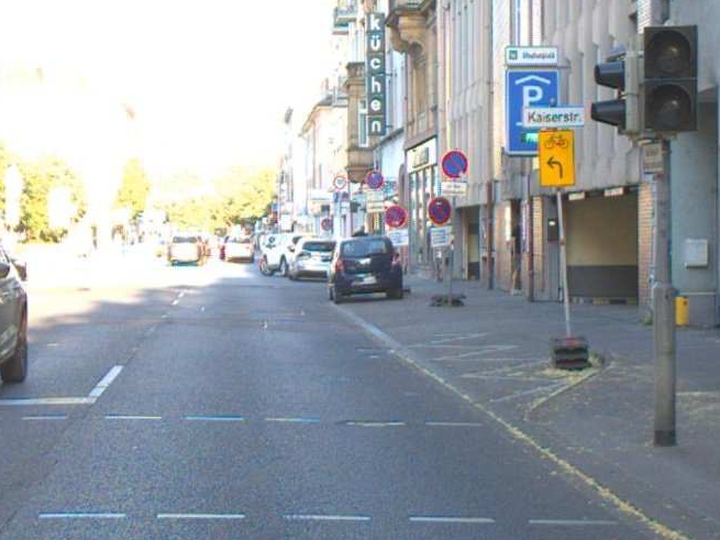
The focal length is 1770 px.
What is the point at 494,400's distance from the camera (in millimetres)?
17256

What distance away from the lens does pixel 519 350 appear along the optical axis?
2382 centimetres

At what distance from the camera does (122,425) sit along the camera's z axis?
572 inches

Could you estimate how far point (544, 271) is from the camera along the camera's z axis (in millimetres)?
37998

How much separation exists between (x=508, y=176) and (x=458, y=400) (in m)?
24.5

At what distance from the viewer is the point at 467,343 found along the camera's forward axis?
25.7 meters

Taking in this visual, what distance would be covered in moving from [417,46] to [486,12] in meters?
16.7

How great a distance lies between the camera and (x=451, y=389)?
18.8 meters

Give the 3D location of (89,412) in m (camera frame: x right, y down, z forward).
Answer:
(-2.36, 1.19, 15.41)

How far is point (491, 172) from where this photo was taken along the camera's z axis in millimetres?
45815

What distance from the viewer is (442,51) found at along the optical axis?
181 feet

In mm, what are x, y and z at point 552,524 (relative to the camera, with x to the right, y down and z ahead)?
(1051, 1324, 9783)

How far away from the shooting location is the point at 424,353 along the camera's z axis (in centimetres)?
2409

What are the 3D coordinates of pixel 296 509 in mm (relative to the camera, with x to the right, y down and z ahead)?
(-364, 1306, 10163)
